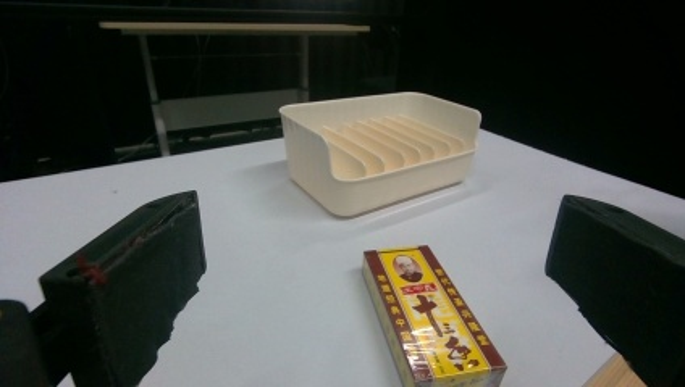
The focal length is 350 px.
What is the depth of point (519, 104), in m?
1.075
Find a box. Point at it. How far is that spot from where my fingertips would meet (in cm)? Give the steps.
Where the fingertips would meet: pixel (372, 217), depth ≈ 11.4 cm
Box: pixel (446, 355), depth ≈ 21.2 cm
Forward = object depth - fingertip depth = 21.2 - 11.4 = 9.8 cm
Right of the fingertips ≈ 5.4 cm
Down from the fingertips ≈ 9.1 cm
Straight-line distance = sqrt(forward^2 + right^2 + down^2) = sqrt(9.8^2 + 5.4^2 + 9.1^2) = 14.4 cm
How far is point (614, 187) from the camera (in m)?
0.490
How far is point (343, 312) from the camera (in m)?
0.270
